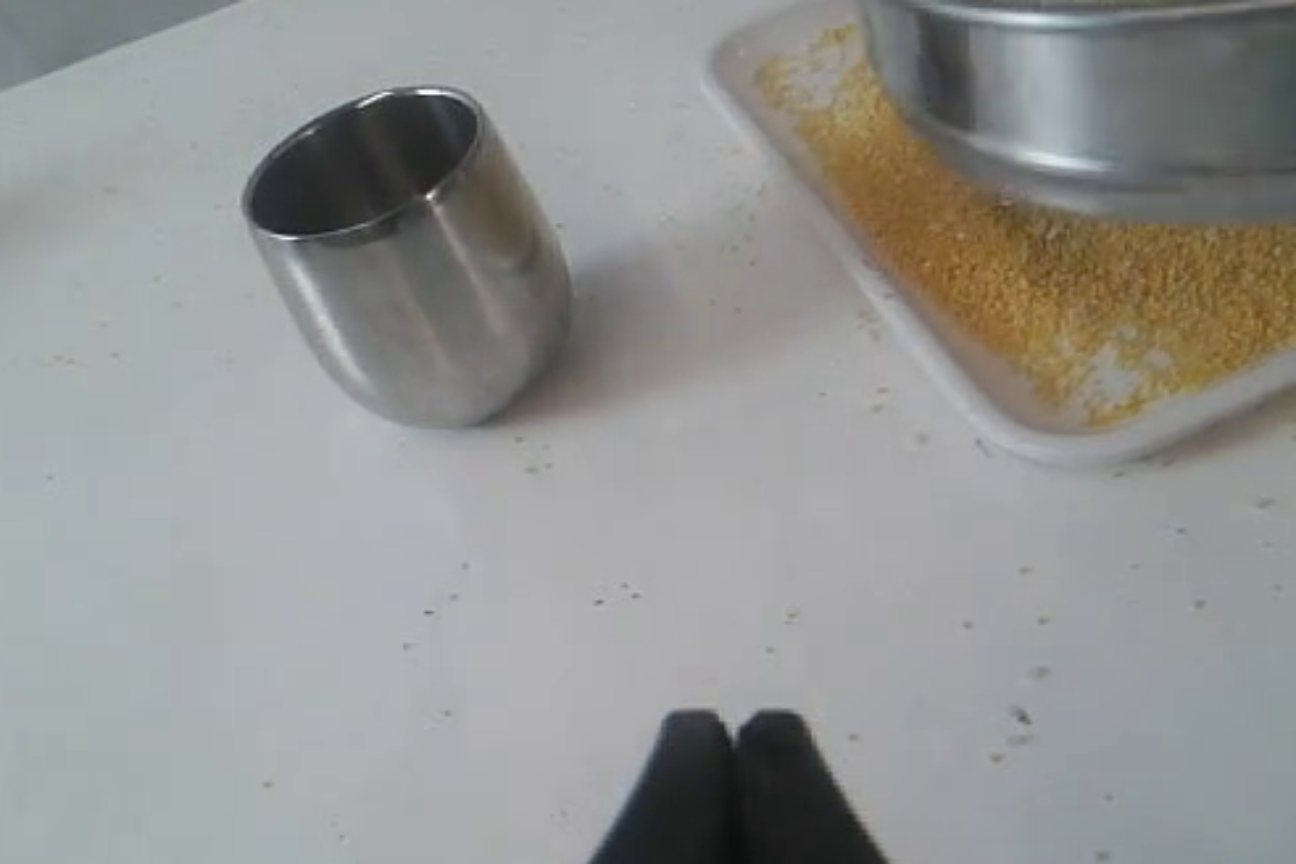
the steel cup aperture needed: 3in
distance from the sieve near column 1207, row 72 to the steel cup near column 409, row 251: 7in
